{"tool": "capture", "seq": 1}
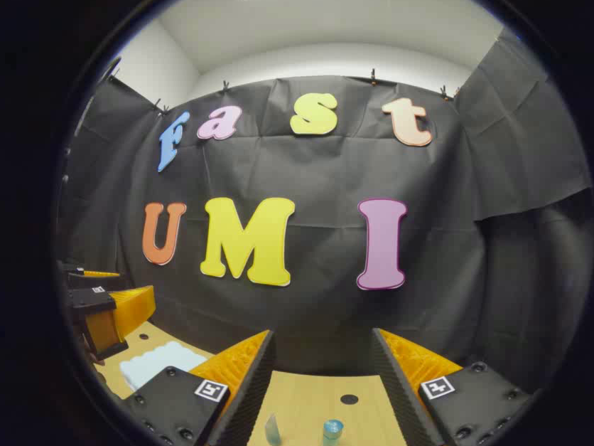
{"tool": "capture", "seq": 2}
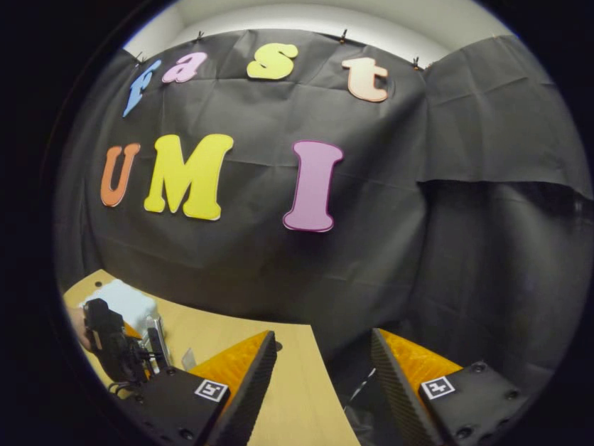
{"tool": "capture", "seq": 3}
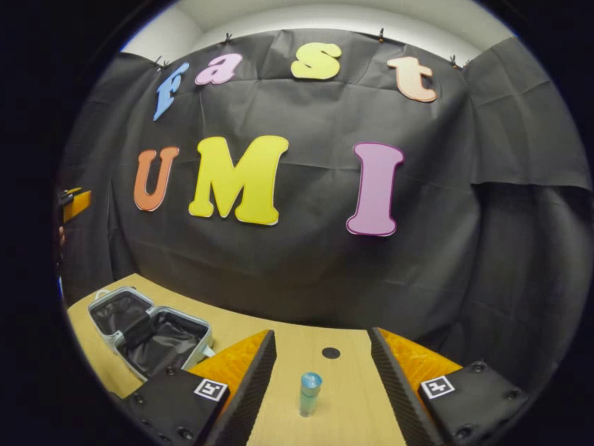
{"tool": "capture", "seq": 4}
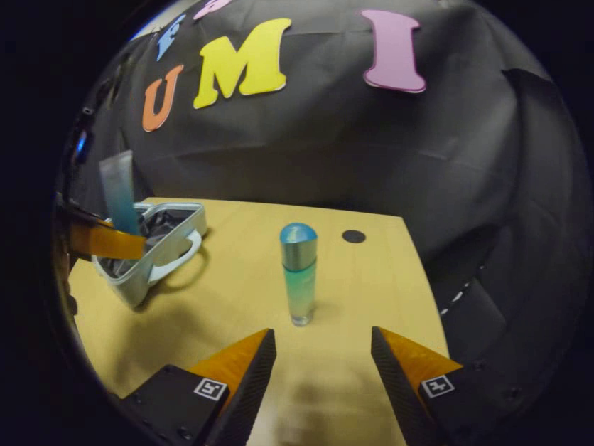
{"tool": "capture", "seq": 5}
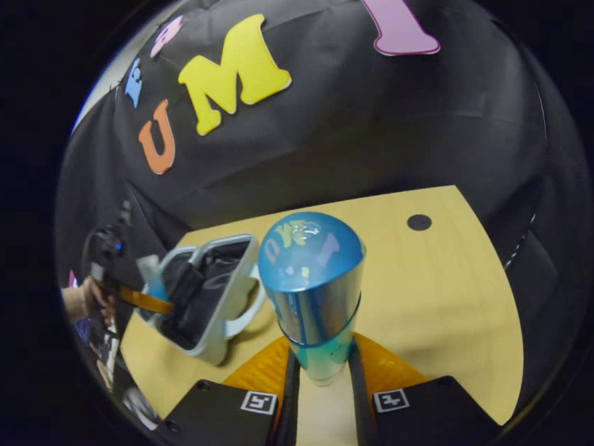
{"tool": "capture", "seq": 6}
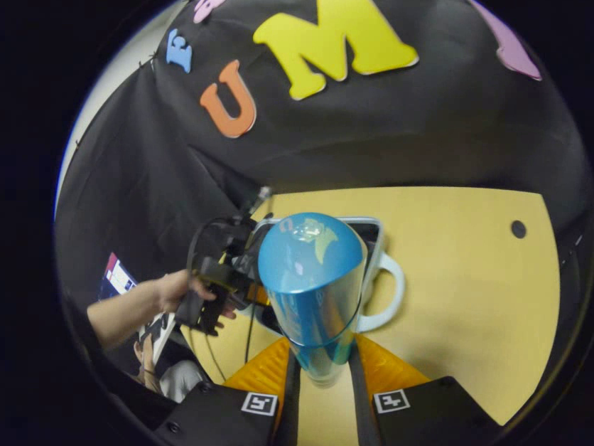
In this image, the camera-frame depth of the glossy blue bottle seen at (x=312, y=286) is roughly 6.0cm.
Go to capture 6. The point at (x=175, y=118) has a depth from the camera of 60.5cm.
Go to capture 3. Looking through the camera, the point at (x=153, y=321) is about 55.2cm away.
